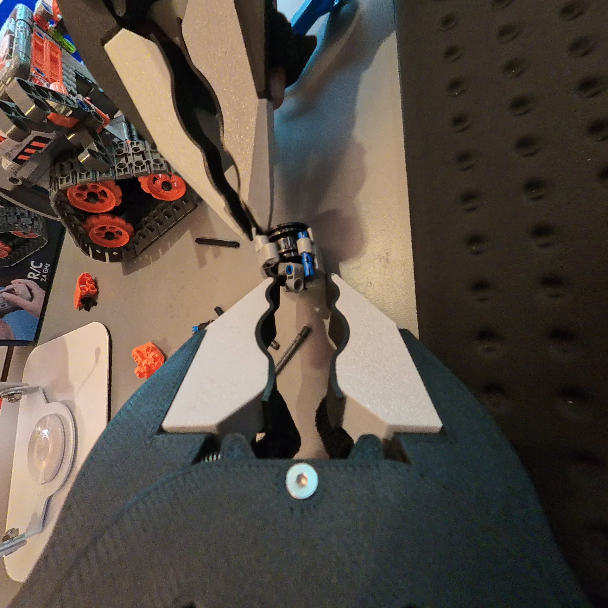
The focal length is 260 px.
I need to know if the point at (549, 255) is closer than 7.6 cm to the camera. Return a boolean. False
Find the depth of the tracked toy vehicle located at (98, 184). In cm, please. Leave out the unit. 19.8
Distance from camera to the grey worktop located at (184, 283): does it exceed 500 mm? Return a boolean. False
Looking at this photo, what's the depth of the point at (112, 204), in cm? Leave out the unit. 21.8
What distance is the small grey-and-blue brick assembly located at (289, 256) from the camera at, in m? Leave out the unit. 0.139
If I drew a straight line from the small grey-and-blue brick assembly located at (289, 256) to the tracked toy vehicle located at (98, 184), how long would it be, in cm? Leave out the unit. 17.6
